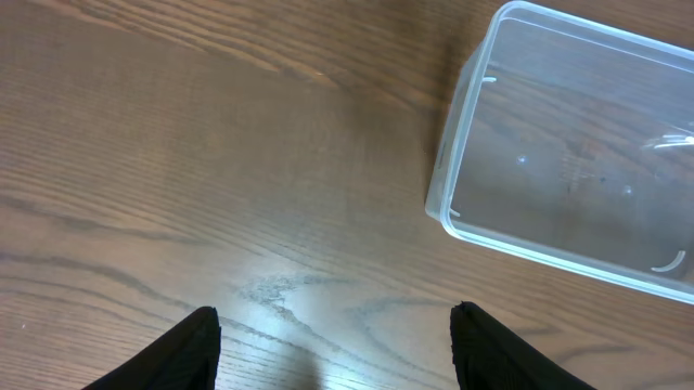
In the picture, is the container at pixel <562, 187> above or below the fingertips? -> Above.
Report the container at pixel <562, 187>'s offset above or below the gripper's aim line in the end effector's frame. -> Down by 8.0 cm.
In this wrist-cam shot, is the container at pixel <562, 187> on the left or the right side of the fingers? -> Right.
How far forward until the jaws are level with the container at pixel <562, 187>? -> 25.9 cm.
